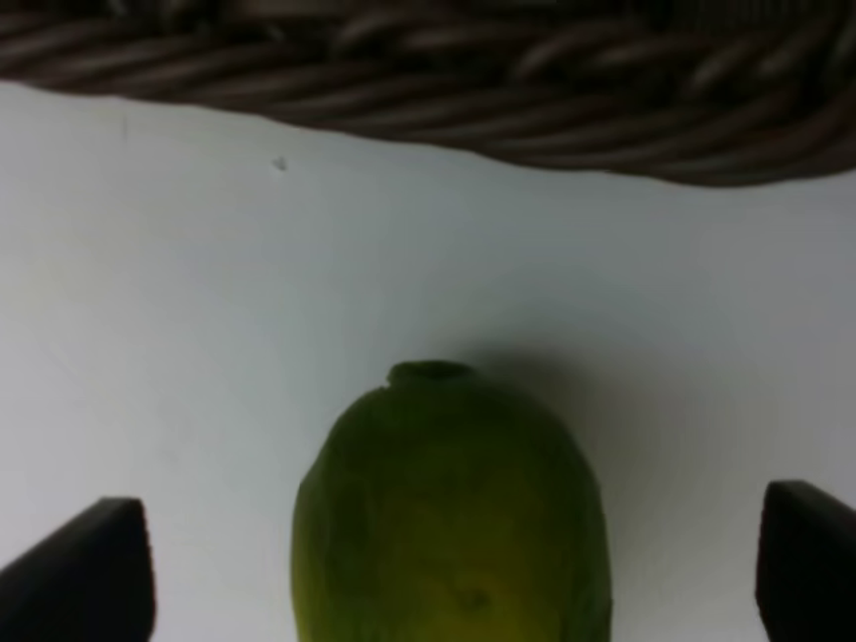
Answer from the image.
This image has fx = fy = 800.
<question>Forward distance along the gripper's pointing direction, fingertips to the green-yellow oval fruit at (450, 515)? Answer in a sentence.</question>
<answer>In the pointing direction, the distance still to close between the jaws and the green-yellow oval fruit at (450, 515) is 13 mm.</answer>
